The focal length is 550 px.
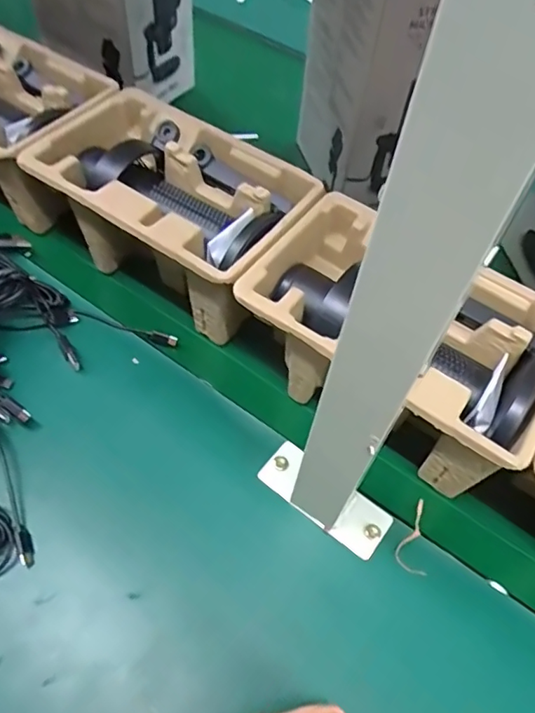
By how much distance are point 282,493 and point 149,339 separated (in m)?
0.182

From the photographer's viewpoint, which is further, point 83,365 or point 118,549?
point 83,365

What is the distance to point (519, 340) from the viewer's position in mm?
400

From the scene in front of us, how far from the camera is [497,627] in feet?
1.294

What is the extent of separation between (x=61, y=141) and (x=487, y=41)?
0.421 m

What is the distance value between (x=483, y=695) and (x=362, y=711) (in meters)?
0.085

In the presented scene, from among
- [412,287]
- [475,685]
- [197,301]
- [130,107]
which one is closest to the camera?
[412,287]

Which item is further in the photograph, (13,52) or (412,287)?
(13,52)

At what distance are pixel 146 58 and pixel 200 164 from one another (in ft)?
0.745

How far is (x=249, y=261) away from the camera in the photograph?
41.3 centimetres

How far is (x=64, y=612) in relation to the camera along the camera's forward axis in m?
0.367

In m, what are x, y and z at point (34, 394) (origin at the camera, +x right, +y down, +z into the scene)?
(-0.193, 0.031, 0.455)

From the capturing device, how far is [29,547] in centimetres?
38.5

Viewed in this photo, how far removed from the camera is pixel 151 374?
1.576 ft

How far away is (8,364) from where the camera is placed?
18.34 inches

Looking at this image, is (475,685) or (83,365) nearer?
(475,685)

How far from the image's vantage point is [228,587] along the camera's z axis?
1.257ft

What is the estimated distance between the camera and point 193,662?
1.174ft

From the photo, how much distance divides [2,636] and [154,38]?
602 mm

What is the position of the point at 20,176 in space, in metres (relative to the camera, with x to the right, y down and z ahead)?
(-0.215, -0.157, 0.478)

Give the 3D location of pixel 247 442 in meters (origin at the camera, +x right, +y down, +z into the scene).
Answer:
(-0.016, 0.069, 0.442)

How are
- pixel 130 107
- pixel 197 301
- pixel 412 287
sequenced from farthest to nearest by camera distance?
pixel 130 107
pixel 197 301
pixel 412 287

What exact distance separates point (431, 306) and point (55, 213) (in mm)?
461
